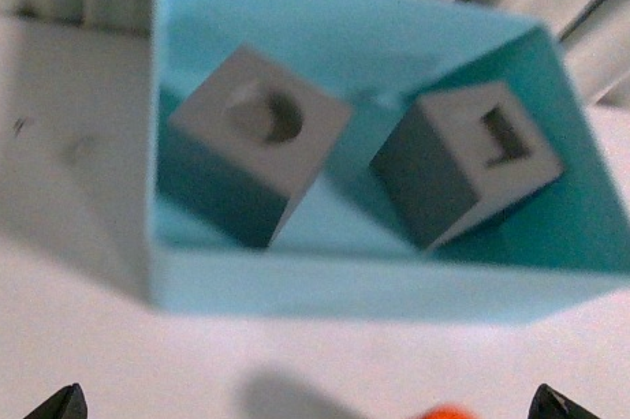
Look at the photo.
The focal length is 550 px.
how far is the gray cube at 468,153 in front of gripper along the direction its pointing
28.9 centimetres

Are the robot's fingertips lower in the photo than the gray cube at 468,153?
yes

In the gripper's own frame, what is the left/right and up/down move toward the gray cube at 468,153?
14.4 centimetres right, 4.4 centimetres down

